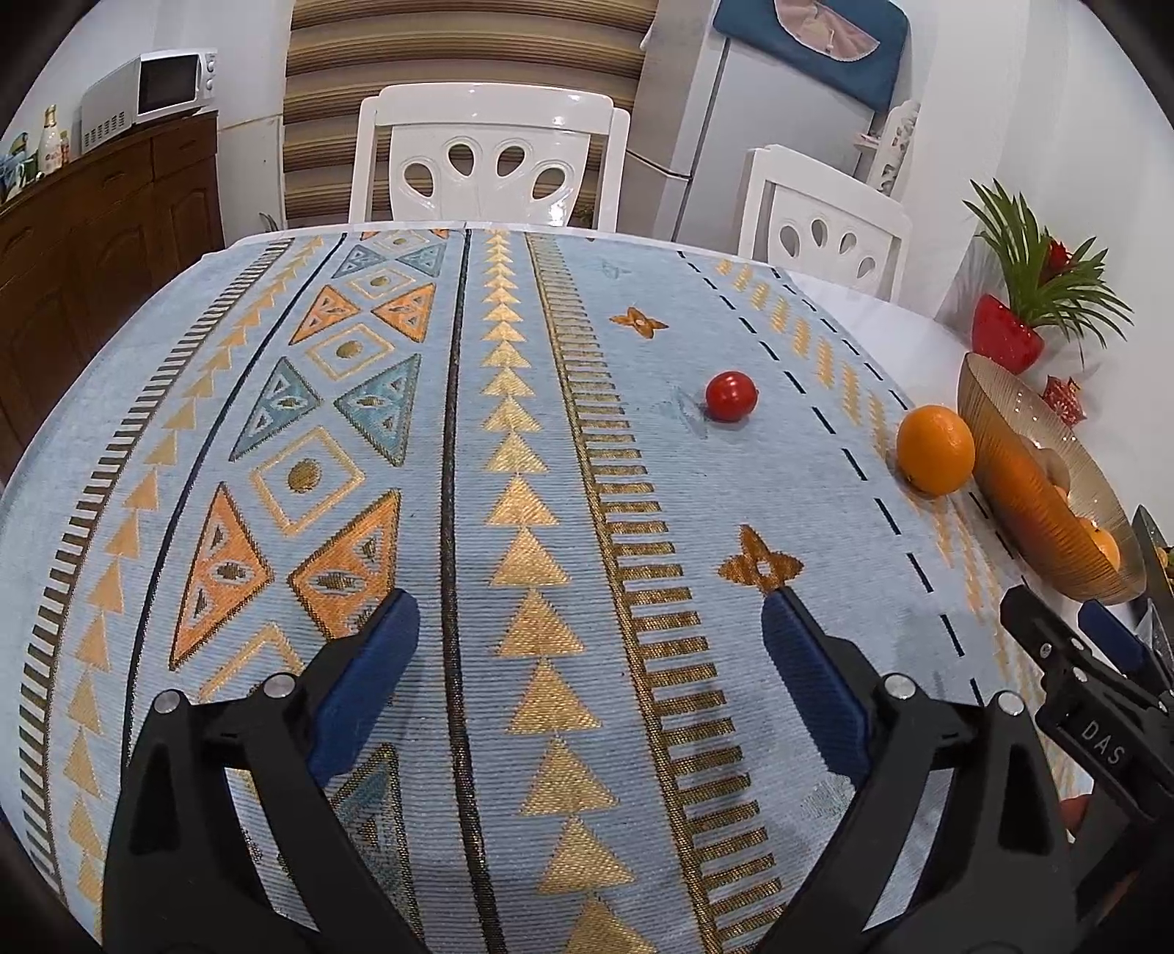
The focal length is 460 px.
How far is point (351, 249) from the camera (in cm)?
34.0
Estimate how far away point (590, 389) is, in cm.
24.2
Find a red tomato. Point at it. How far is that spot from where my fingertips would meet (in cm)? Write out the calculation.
Where the fingertips would meet: pixel (586, 589), depth ≈ 13.1 cm
Red tomato: pixel (731, 395), depth ≈ 23.1 cm
Ahead = object depth - fingertip depth = 23.1 - 13.1 = 10.0 cm
Right of the fingertips ≈ 7.7 cm
Down from the fingertips ≈ -7.5 cm
Straight-line distance = sqrt(ahead^2 + right^2 + down^2) = sqrt(10.0^2 + 7.7^2 + (-7.5)^2) = 14.7 cm
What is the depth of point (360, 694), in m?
0.076
